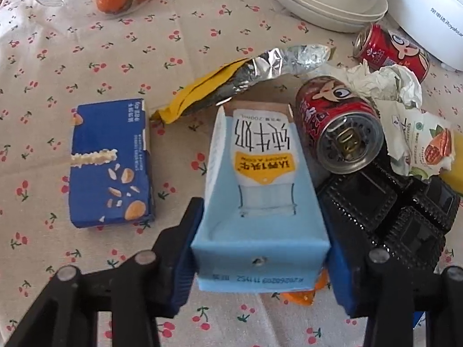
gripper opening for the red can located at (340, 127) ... 4.9 centimetres
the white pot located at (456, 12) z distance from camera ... 29.3 centimetres
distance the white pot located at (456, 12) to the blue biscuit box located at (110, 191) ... 46.1 centimetres
